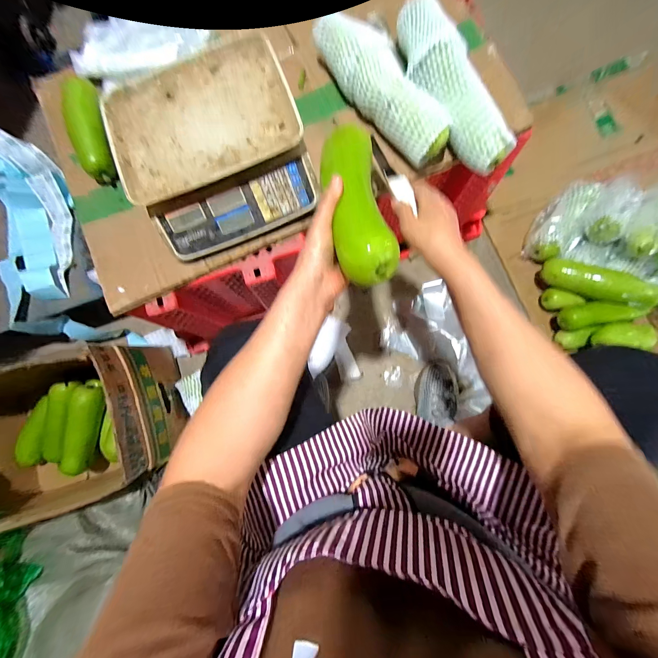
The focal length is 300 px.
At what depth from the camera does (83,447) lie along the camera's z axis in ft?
2.172

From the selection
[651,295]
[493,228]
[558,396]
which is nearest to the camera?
[558,396]

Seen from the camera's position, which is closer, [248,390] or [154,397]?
[248,390]

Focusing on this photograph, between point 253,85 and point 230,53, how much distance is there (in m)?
0.067

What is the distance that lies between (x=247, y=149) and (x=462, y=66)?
1.159 feet

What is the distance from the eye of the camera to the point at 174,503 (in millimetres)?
259

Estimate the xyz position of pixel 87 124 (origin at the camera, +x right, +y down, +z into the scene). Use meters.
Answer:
(-0.401, -0.341, 0.497)

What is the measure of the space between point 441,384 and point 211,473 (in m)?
0.563

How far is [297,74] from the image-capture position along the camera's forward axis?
0.541 m

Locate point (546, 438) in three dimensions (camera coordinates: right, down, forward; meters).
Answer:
(0.214, 0.108, 0.293)

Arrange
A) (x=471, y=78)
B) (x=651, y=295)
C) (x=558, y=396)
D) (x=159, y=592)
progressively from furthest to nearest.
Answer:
(x=651, y=295) → (x=471, y=78) → (x=558, y=396) → (x=159, y=592)

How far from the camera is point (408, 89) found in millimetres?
450

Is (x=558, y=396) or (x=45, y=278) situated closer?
(x=558, y=396)

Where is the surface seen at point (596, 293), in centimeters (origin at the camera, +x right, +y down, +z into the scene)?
(58.1, -7.7, 64.7)

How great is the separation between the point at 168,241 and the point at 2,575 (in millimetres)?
680

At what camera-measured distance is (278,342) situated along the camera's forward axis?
0.321 m

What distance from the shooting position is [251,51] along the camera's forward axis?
1.505 feet

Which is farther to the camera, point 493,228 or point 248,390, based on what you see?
point 493,228

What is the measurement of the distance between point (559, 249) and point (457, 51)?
1.582ft

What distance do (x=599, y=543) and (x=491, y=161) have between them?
0.474 meters

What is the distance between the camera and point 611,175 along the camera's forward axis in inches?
30.94

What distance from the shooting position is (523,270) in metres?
0.775

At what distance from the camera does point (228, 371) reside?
0.320 metres
